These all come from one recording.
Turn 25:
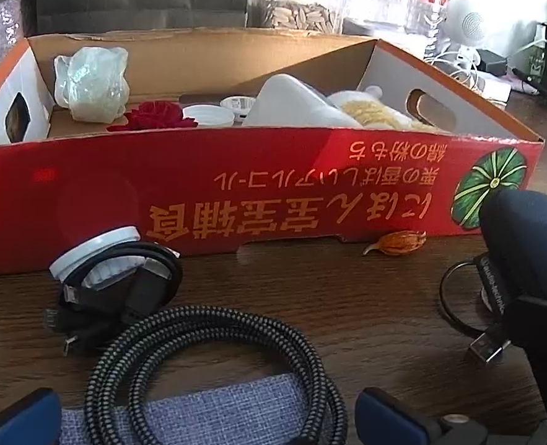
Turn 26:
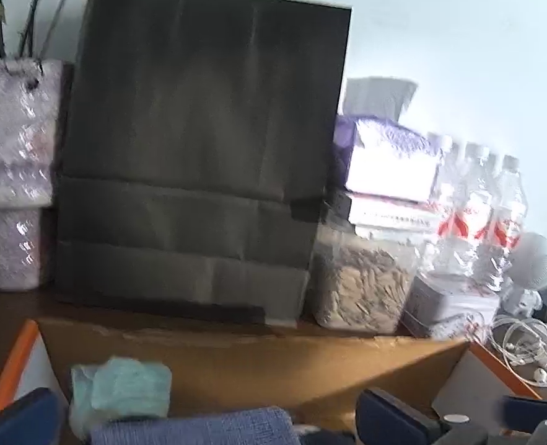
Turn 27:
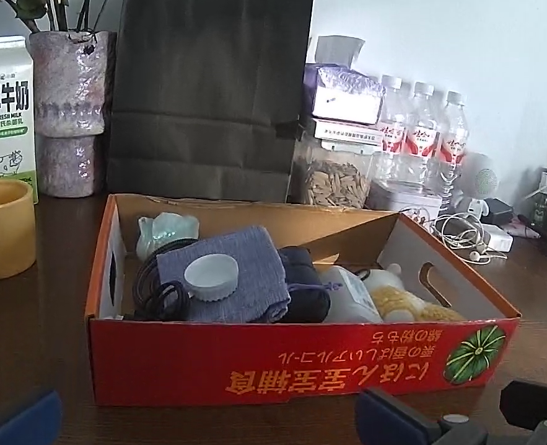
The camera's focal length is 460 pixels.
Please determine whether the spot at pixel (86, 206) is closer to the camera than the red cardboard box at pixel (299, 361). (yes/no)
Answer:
No
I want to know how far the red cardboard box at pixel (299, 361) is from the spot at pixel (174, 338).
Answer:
84 millimeters
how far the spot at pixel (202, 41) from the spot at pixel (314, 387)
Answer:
469 millimeters
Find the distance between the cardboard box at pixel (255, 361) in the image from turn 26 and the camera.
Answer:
295 millimeters
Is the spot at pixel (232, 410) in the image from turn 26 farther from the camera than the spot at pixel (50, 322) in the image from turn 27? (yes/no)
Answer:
No
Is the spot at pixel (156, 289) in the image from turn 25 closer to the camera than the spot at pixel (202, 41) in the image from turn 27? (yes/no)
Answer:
Yes
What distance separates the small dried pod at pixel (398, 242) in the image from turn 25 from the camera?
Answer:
249 millimeters
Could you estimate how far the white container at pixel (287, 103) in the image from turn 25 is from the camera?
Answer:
249 millimeters
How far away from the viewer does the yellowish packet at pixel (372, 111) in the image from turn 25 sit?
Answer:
266 millimeters
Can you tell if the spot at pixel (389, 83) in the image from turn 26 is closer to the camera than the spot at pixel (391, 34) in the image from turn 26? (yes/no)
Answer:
Yes
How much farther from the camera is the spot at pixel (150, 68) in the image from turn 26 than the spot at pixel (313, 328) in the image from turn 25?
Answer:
209 millimeters
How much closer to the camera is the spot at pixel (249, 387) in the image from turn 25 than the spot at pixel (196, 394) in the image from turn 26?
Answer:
124 millimeters
